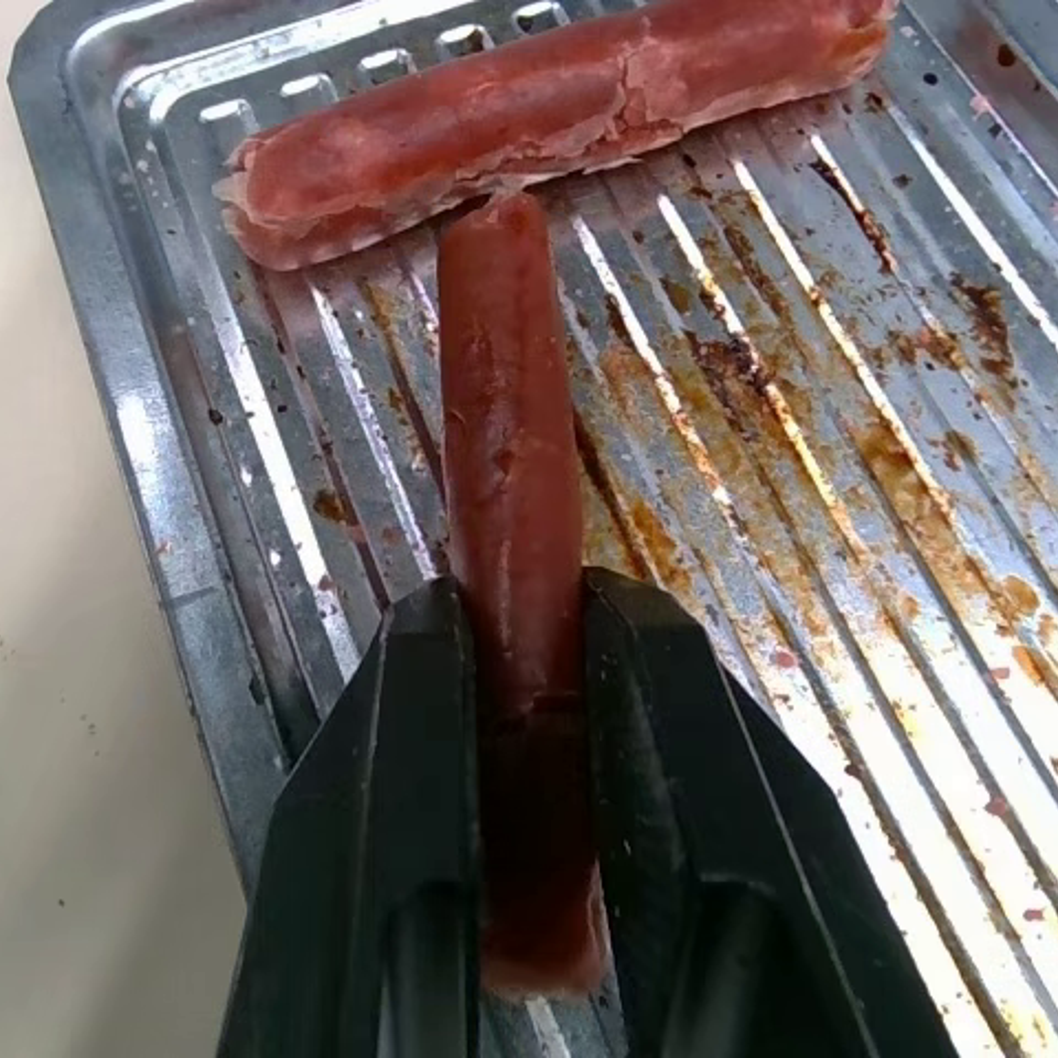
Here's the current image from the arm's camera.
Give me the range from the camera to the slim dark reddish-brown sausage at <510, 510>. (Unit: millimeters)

around 96 mm

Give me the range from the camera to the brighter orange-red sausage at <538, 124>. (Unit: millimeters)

around 120 mm

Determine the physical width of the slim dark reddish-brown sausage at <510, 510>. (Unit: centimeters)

around 1.3 cm

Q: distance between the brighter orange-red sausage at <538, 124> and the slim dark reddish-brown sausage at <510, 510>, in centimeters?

around 5.8 cm

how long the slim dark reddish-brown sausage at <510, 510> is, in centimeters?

around 9.7 cm

